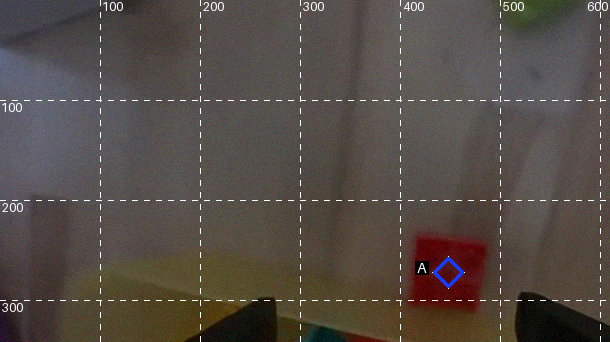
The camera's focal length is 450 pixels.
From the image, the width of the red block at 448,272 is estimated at 3 cm.
